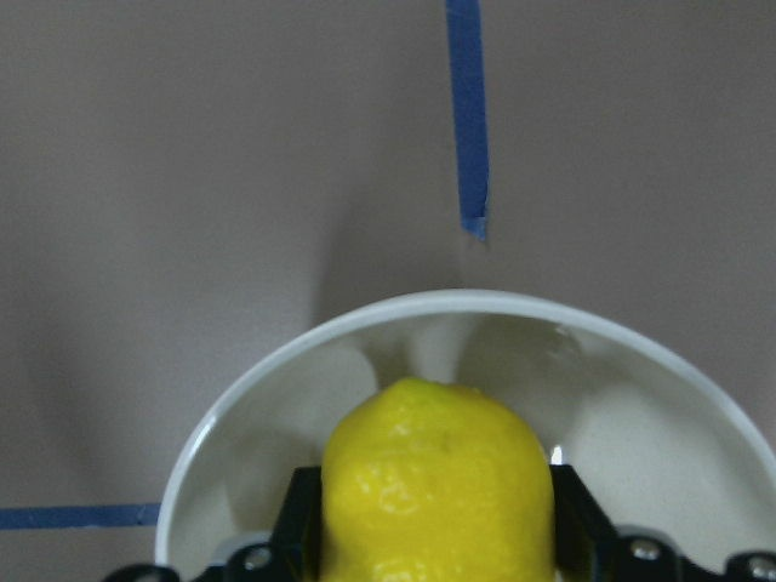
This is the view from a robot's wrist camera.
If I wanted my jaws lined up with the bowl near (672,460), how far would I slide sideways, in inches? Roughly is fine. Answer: Something like 3 in right.
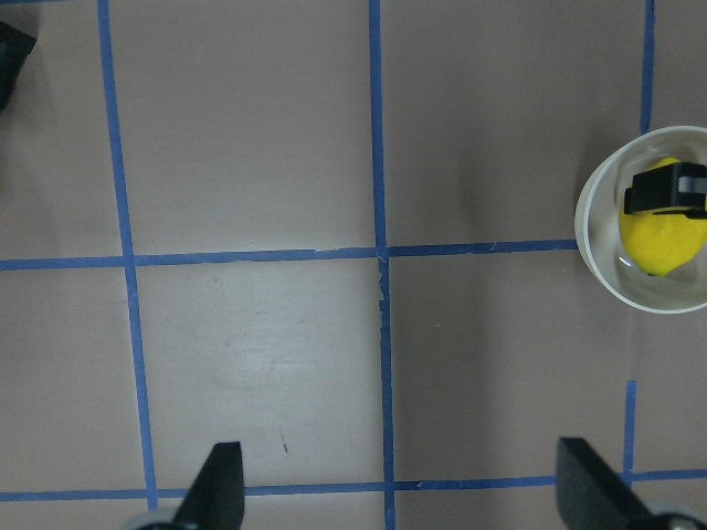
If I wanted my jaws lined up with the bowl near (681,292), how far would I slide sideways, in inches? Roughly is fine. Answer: Something like 10 in right.
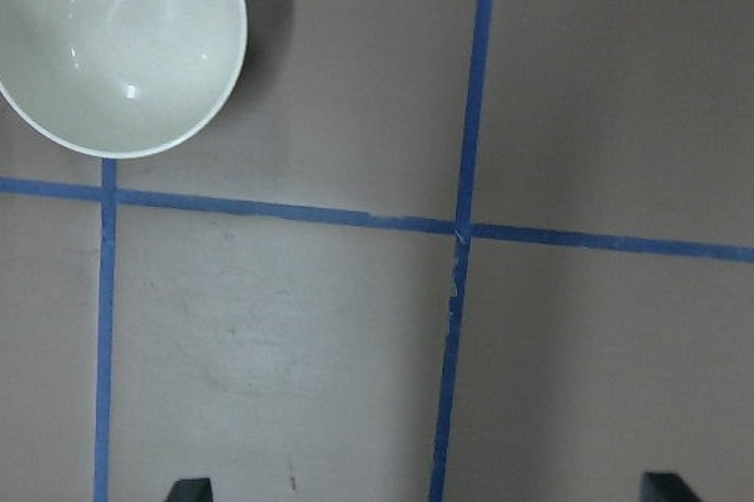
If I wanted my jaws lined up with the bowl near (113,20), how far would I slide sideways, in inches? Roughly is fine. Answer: Something like 7 in left.
